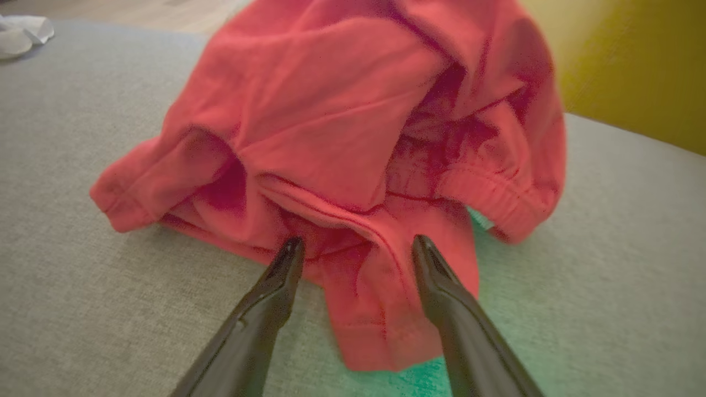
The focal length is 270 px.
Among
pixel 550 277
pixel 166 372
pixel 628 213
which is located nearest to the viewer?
pixel 166 372

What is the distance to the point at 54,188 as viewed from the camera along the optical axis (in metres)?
0.151

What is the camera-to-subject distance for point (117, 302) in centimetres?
11.4

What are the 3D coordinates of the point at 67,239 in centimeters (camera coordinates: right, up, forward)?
(-14.2, -2.1, 13.1)

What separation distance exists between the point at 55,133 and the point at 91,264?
0.132 metres

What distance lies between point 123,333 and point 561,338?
0.609 ft

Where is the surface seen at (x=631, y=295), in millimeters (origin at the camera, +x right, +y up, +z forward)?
(146, -51, 138)

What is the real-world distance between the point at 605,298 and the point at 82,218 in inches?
10.79

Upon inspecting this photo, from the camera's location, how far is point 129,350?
103mm

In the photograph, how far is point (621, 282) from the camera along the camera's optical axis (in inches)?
5.62

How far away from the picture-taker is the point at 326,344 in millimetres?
110

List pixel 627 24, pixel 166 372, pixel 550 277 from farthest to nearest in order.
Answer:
pixel 627 24 > pixel 550 277 > pixel 166 372

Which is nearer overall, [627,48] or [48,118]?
[48,118]

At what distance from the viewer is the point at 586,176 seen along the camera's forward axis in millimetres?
200

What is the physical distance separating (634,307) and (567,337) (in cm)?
4.9

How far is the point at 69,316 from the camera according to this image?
10.9 centimetres

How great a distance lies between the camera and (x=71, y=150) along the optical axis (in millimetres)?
173

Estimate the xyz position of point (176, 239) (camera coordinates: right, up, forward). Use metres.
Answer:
(-0.087, -0.021, 0.135)

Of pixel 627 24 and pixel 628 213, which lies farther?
pixel 627 24

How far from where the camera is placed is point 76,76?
9.44 inches

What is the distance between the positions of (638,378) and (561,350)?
0.036 metres

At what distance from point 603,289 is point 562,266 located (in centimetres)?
2.2

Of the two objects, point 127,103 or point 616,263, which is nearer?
point 616,263
